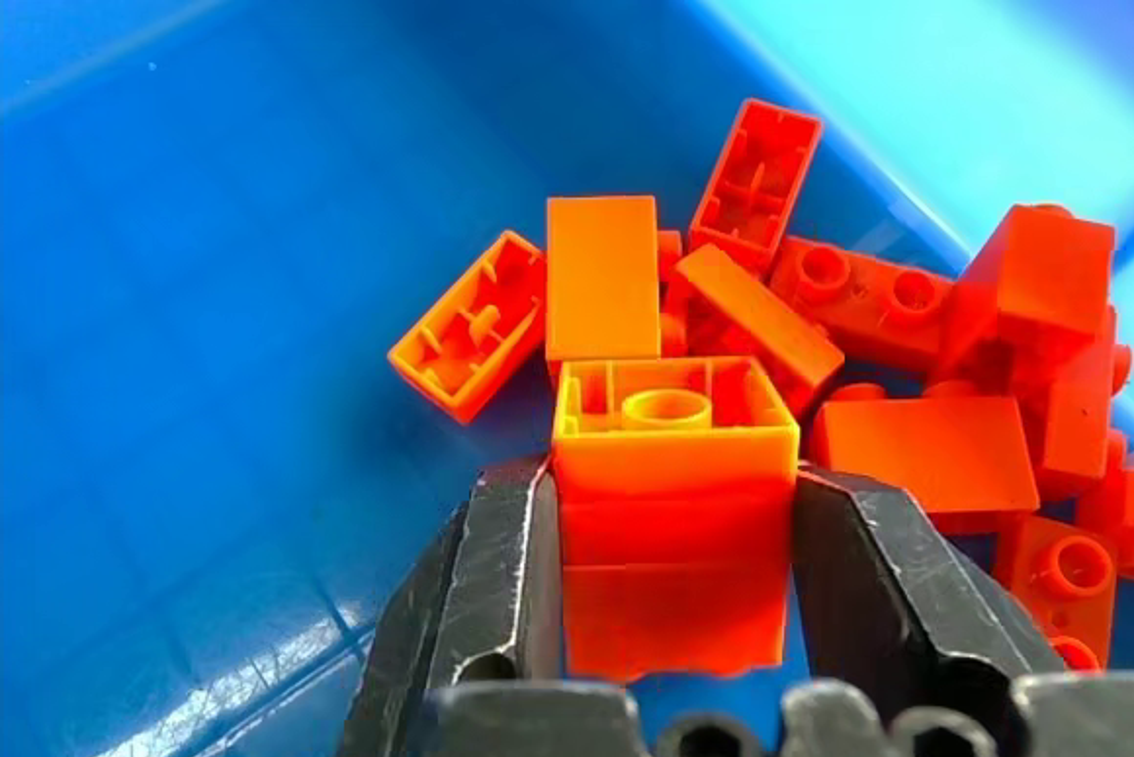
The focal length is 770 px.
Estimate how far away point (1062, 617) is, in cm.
11.9
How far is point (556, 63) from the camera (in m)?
0.168
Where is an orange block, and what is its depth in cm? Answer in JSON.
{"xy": [669, 499], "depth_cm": 9.9}
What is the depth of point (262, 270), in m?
0.153
